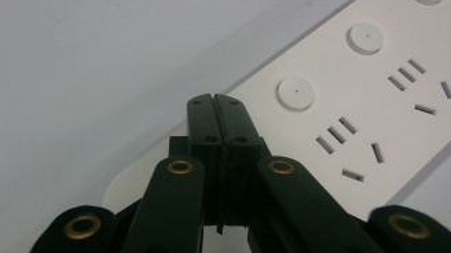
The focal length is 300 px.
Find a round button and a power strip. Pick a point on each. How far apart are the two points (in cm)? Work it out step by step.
Round button: at (294, 91), depth: about 11.7 cm
Power strip: at (362, 101), depth: about 11.8 cm
Difference across the image: about 2.7 cm
Depth difference = 11.8 - 11.7 = 0.1 cm
Distance = sqrt(difference across the image^2 + depth difference^2) = sqrt(2.7^2 + 0.1^2) = 2.7 cm
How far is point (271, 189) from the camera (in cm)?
6.9
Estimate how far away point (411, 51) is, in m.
0.125
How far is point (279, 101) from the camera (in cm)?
11.7
